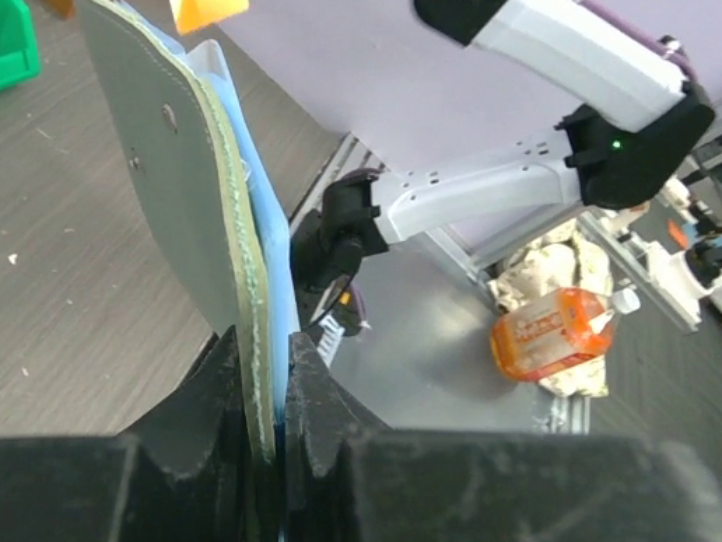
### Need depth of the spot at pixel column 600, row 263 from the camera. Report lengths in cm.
Maybe 109.9 cm.

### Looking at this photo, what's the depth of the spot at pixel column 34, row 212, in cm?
53.6 cm from the camera.

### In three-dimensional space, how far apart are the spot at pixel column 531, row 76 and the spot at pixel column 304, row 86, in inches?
Around 12.7 in, point to point.

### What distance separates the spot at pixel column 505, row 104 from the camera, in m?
That's 0.878 m.

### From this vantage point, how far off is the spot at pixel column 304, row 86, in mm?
Estimated at 925 mm.

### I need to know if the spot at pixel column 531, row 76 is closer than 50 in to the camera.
yes

